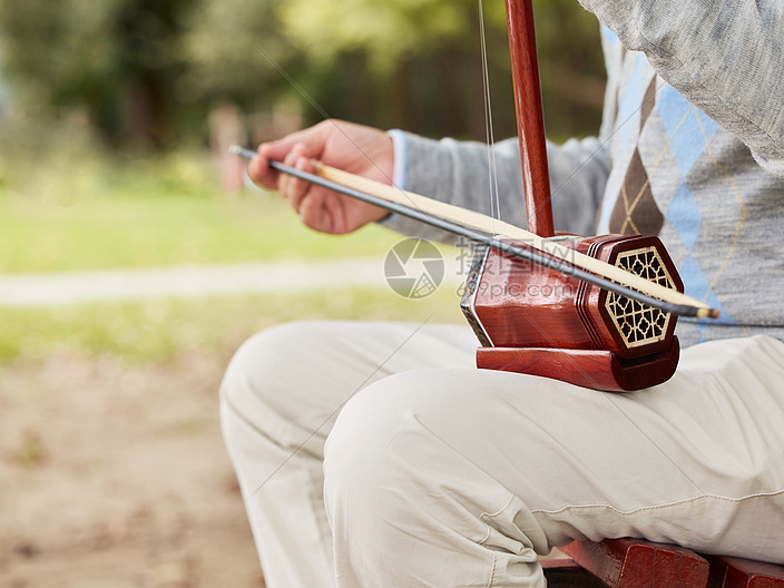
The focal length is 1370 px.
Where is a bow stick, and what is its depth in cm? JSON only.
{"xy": [487, 235], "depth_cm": 159.5}
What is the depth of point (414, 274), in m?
1.743
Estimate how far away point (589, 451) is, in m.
1.526
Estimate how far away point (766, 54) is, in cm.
147.6
